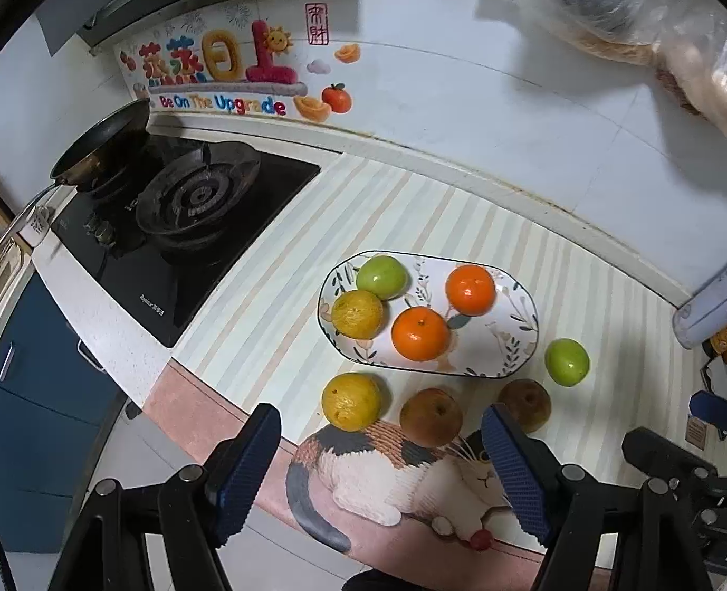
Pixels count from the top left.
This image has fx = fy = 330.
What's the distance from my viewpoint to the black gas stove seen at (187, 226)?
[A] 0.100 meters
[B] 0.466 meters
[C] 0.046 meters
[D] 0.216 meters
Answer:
B
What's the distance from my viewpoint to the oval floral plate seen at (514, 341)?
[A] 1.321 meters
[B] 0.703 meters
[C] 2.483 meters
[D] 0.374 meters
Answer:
D
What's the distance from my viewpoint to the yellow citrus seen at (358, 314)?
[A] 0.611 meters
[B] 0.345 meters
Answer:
B
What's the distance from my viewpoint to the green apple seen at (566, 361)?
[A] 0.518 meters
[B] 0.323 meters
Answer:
B
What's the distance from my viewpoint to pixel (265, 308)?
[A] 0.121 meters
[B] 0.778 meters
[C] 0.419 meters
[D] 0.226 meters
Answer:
C
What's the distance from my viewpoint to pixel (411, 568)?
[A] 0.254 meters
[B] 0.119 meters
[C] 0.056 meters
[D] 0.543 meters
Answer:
A
